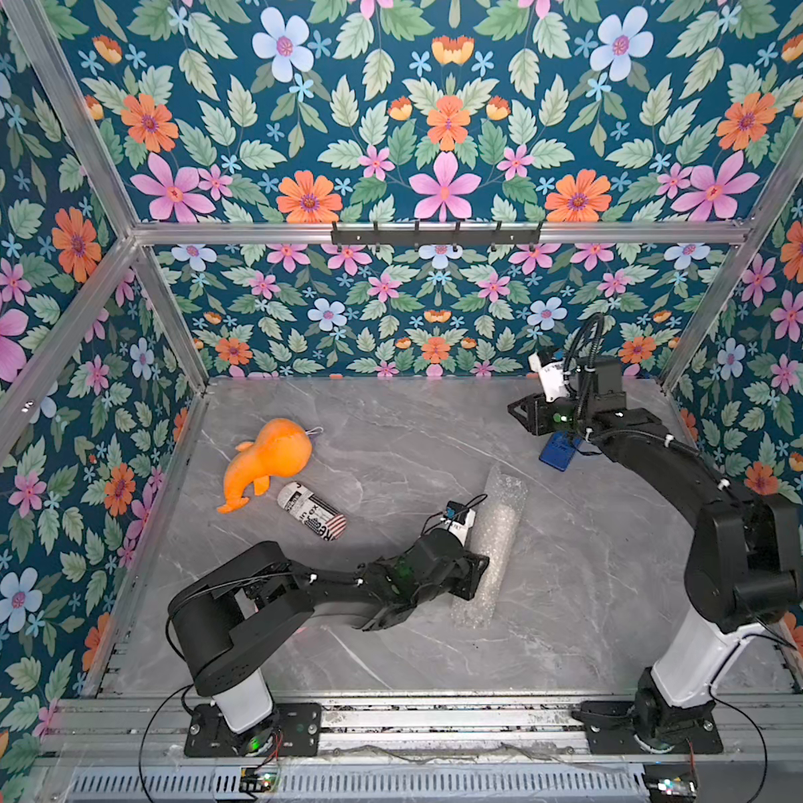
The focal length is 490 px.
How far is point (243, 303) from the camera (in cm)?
109.4
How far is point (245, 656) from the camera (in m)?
0.451
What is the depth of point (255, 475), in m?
1.012
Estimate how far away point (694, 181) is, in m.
0.889
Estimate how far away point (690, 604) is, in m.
0.542
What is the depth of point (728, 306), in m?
1.047
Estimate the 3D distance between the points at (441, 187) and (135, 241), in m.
0.594
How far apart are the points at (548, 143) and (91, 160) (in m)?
0.775
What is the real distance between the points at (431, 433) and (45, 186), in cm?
81.2
